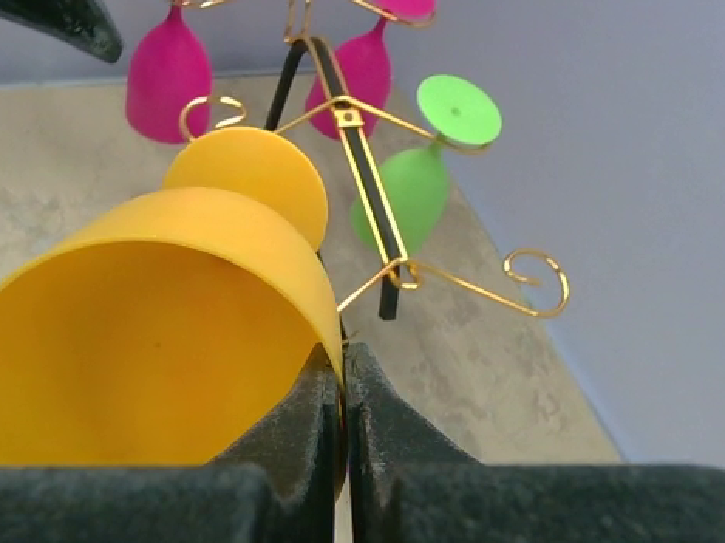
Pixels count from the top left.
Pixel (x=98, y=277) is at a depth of 15.2 centimeters.
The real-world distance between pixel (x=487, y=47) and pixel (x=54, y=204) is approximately 57.9 centimeters.
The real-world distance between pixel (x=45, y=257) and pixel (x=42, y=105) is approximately 71.8 centimeters.
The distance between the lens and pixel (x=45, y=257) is 11.9 centimeters.
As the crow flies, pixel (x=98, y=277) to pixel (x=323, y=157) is 70.2 centimeters.
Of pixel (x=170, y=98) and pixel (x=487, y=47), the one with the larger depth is pixel (x=487, y=47).
